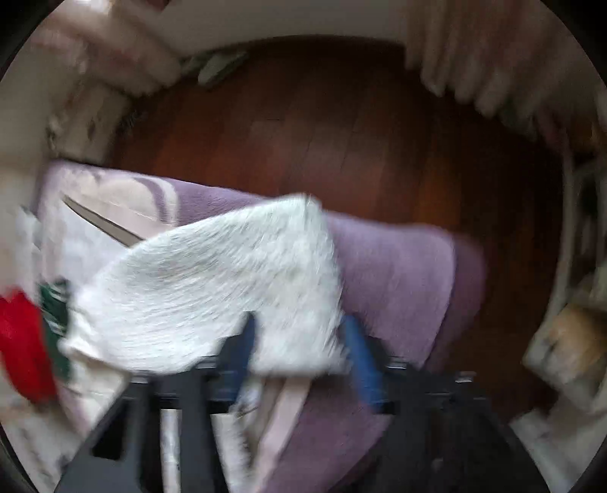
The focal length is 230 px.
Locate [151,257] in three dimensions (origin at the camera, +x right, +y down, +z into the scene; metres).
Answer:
(-0.109, -0.001, 0.145)

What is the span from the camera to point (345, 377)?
0.127 metres

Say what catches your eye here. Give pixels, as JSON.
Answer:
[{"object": "purple blanket", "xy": [398, 273]}]

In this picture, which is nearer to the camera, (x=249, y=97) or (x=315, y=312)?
(x=315, y=312)

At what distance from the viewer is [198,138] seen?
71.9 cm

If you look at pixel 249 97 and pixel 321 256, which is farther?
pixel 249 97

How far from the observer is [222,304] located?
13.9cm

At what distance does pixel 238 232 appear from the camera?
0.140 meters

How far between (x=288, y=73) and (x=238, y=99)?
0.662ft

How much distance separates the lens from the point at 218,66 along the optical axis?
67.0 cm

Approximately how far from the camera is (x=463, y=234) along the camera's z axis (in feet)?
1.510

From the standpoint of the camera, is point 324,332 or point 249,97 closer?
point 324,332

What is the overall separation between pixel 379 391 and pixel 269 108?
0.785 m

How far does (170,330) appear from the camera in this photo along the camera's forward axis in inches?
5.53

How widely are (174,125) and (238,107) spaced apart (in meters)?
0.348

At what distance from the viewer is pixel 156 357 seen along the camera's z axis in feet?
0.441

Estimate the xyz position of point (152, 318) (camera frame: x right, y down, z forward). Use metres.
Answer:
(-0.110, 0.044, 0.143)

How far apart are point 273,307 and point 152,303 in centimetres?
9.4
